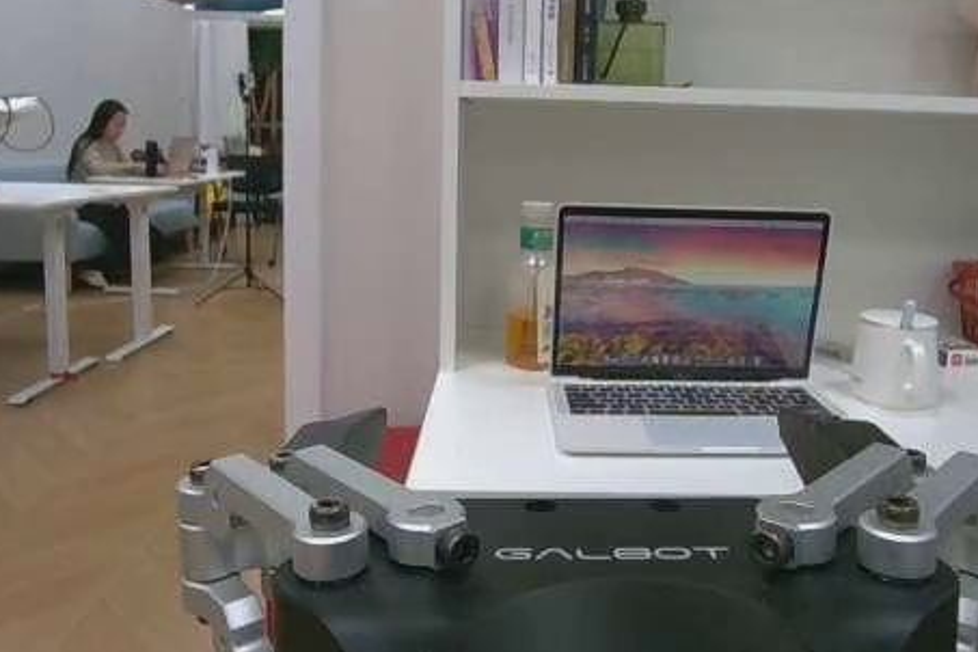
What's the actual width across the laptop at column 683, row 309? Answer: Around 0.295 metres, I'd say.
